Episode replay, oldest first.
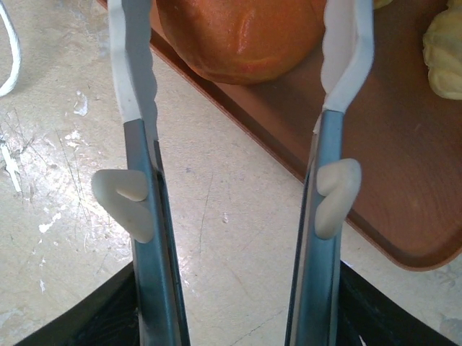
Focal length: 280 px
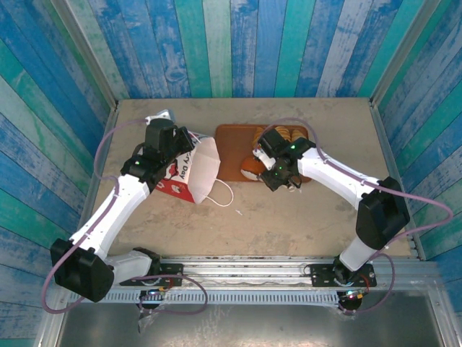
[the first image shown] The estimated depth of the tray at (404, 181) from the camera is 0.199 m.
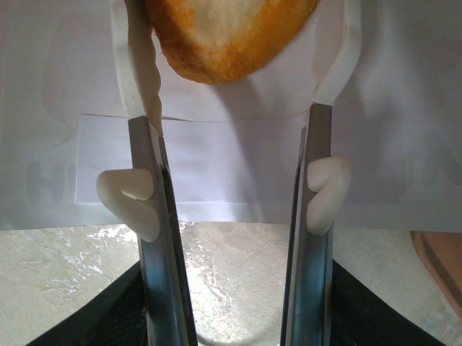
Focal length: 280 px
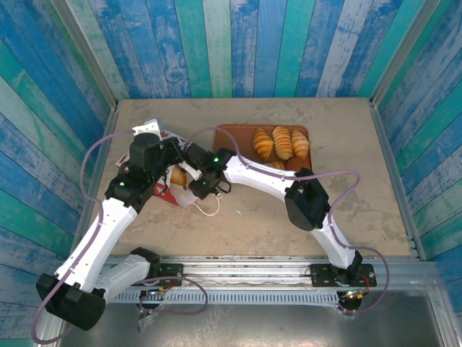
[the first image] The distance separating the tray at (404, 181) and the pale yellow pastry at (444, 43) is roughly 0.089 m.
